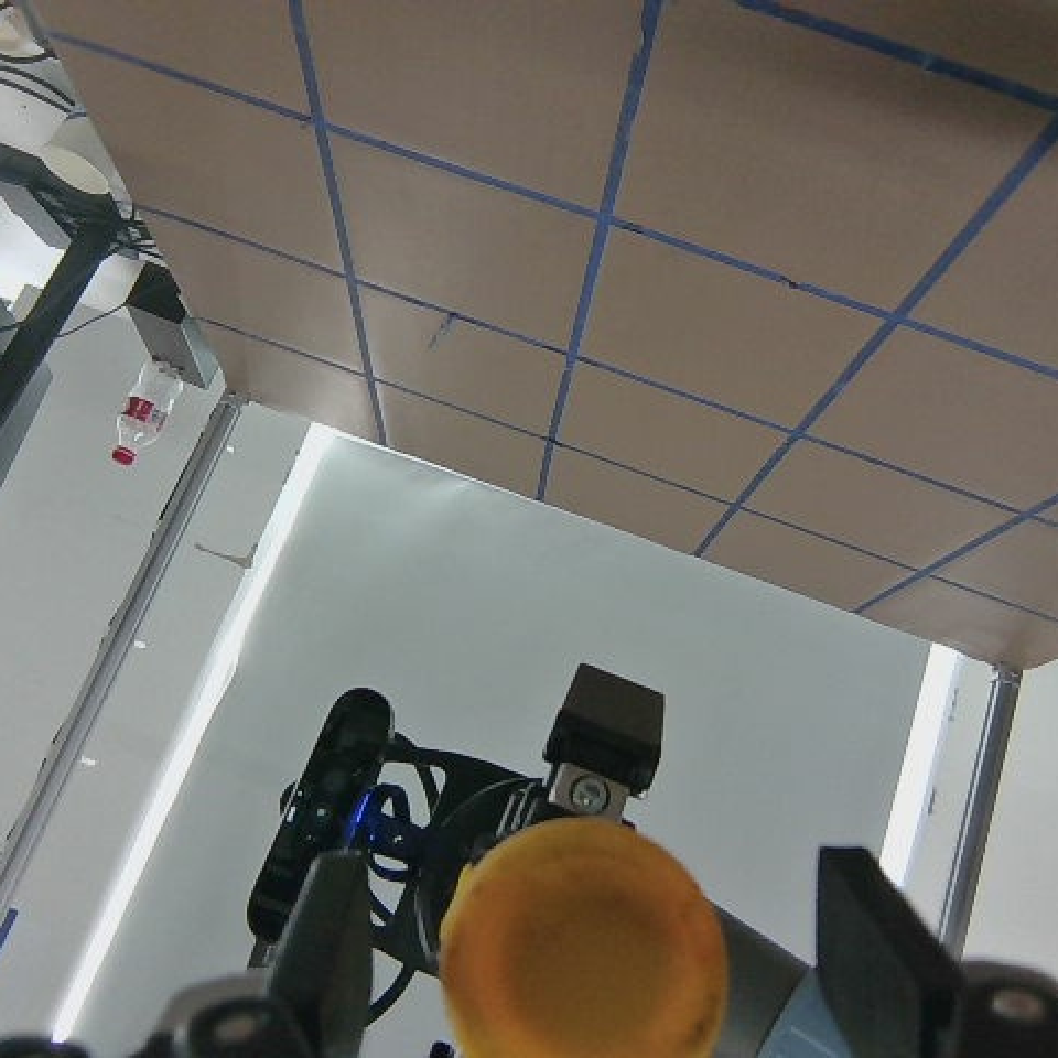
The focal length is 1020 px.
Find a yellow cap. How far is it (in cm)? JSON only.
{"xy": [580, 937], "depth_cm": 15.1}
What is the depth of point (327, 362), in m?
1.244
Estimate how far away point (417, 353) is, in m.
1.140
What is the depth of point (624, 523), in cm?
141.8
